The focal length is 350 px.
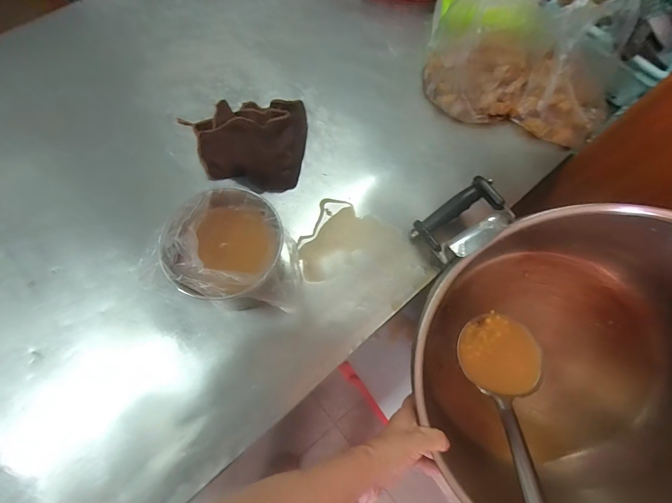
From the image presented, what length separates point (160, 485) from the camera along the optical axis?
39.0 cm

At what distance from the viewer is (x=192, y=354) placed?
440 millimetres

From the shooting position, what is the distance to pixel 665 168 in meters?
0.48

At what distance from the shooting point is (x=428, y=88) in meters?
0.60

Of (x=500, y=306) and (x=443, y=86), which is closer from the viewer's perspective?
(x=443, y=86)

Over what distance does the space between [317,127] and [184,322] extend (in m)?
0.36

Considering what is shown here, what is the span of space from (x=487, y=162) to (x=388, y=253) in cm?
24.2

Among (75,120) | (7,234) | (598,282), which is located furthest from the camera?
(75,120)

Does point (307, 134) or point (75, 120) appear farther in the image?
point (75, 120)

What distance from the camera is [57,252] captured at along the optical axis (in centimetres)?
47.9

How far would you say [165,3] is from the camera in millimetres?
676

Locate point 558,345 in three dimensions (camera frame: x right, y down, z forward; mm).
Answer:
(408, 173, 639)

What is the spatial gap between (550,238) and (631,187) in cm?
14.8

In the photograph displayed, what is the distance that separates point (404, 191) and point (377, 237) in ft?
0.30

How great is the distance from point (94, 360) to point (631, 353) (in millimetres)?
824

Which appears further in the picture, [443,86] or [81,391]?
[443,86]

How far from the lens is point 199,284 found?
1.212ft

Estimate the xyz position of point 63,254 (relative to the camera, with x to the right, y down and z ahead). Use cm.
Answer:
(-37.6, 0.4, 48.0)

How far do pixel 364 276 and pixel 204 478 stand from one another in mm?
306

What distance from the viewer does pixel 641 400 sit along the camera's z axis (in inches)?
23.12

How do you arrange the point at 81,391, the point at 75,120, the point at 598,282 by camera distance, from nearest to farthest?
the point at 81,391, the point at 598,282, the point at 75,120

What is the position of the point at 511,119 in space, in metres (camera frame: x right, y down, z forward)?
(0.300, -0.226, 0.598)

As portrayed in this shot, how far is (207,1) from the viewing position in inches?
27.15
